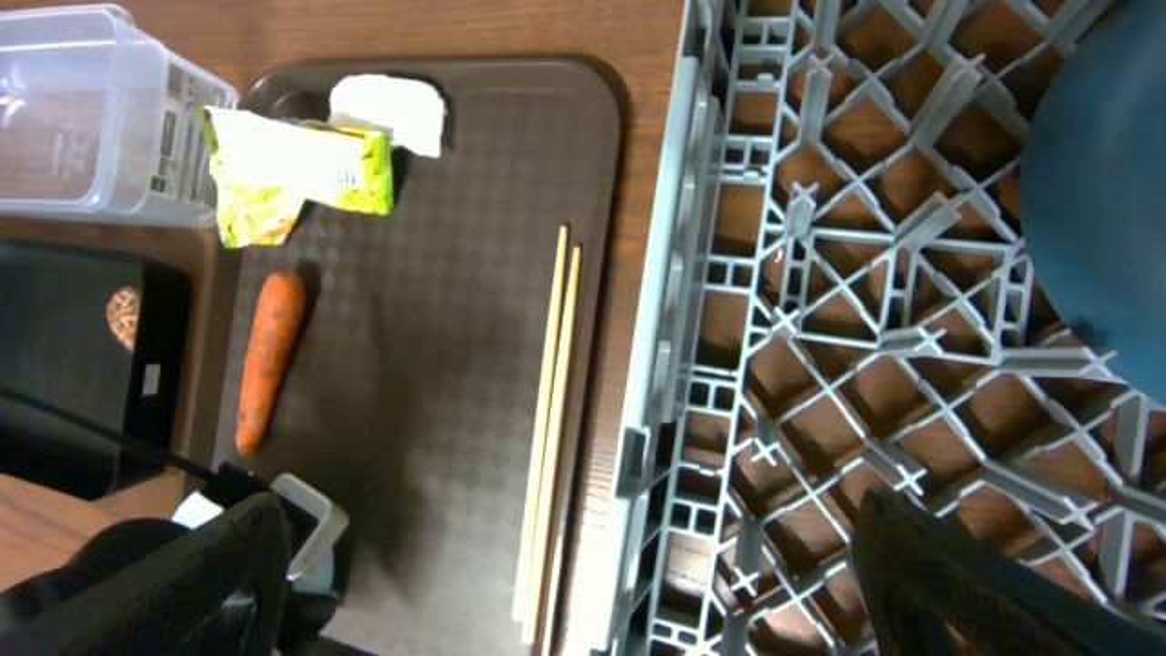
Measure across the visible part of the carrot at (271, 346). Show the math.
Real size ≈ 13.7 cm
Edges: (248, 455), (288, 272)
Apparent size = √((288 - 248)² + (455 - 272)²) = 187 px
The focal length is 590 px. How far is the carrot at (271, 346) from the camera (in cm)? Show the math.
Depth = focal length · real size / apparent size = 590 · 13.7 / 187 = 43.2 cm
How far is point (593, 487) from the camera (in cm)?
35.0
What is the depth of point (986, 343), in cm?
28.3
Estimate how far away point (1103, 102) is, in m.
0.21
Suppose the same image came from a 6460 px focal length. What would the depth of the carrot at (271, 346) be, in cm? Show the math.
Depth = focal length · real size / apparent size = 6460 · 13.7 / 187 = 473.3 cm
